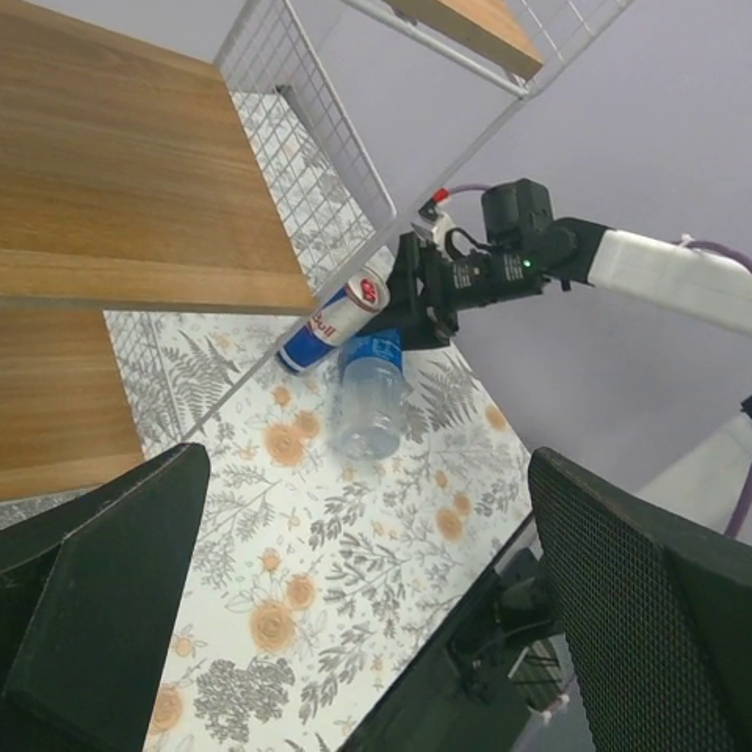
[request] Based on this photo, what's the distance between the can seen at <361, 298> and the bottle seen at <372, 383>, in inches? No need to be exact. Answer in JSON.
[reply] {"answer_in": 5}
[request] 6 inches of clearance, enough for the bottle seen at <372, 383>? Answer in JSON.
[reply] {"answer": true}
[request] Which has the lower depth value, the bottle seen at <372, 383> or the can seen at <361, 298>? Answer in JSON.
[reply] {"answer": "can"}
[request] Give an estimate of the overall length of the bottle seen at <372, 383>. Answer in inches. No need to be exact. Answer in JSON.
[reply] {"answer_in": 5}
